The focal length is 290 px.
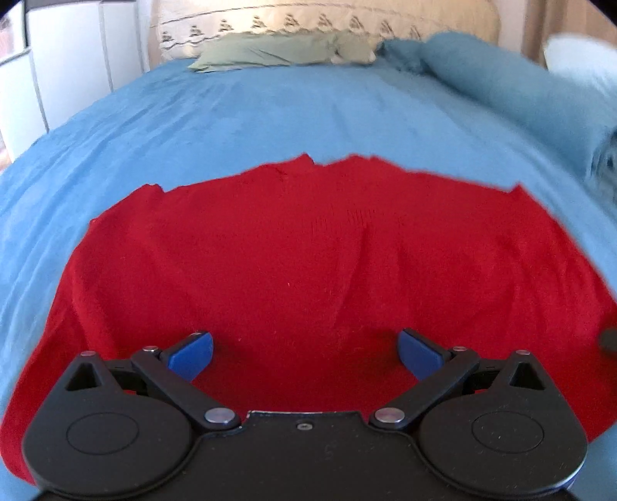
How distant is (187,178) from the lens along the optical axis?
241 mm

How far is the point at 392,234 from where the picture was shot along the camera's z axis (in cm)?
19.0

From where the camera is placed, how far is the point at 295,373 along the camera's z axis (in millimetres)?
124

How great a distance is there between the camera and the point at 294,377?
12.3 centimetres

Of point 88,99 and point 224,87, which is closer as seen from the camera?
point 224,87

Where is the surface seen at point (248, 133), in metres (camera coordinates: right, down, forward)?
(-0.071, -0.163, 0.316)

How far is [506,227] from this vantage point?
0.204 m

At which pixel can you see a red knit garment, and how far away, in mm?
(308, 251), 176 mm

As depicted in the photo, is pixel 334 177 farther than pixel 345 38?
No

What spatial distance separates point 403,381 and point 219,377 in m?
0.087

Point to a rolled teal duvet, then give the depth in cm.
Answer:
(501, 84), 46.1 cm

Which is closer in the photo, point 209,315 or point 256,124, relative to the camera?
point 209,315

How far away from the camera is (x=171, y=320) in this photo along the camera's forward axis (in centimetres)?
13.8

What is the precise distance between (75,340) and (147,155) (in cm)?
24.6

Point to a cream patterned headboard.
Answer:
[308,19]

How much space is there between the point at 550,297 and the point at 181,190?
0.307m

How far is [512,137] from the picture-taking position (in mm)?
386

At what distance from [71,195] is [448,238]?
37.1 cm

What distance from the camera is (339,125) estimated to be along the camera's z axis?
1.131 ft

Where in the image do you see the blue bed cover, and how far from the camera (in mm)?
(269, 108), 395 mm

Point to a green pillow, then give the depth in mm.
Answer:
(266, 50), 777 mm

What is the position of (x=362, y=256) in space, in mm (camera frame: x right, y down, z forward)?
(34, -7, 174)
